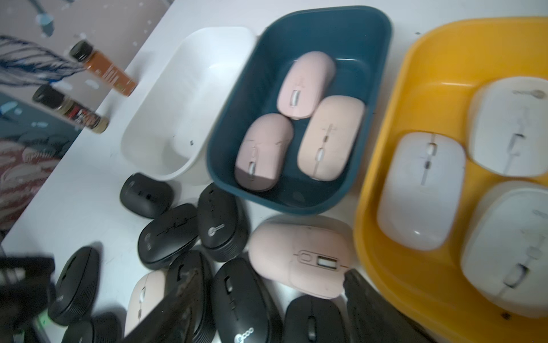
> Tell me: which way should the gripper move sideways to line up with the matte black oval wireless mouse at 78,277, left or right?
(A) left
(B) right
(A) left
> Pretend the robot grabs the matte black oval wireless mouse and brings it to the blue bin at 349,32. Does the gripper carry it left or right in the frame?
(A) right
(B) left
(A) right
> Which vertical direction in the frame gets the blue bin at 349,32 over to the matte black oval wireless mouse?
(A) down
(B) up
(A) down
